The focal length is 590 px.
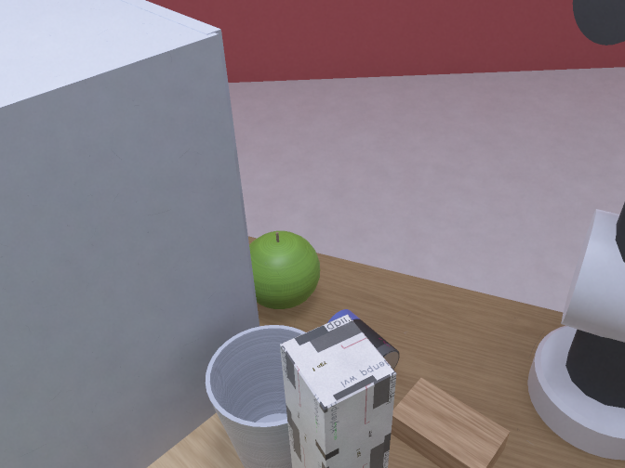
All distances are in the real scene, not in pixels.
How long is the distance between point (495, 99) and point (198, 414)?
93.30 inches

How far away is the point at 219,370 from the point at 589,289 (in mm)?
251

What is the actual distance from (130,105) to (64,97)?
1.33 inches

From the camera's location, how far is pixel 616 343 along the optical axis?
1.281 feet

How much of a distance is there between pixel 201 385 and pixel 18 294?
178 millimetres

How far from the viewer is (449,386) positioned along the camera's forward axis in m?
0.484

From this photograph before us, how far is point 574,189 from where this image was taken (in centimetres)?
198.6

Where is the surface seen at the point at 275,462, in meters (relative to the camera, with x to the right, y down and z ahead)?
(-0.025, 0.156, 0.400)

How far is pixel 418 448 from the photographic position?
1.430 feet

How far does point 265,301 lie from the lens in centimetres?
53.0

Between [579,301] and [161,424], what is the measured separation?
0.993 ft

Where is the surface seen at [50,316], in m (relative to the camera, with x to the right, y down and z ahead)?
(-0.140, 0.044, 0.320)

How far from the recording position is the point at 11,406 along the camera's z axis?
32.7 centimetres

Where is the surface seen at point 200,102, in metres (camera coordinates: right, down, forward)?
(-0.062, -0.073, 0.328)

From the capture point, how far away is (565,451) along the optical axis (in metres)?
0.435

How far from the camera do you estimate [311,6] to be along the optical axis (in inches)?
99.59

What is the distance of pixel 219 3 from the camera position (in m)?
2.508
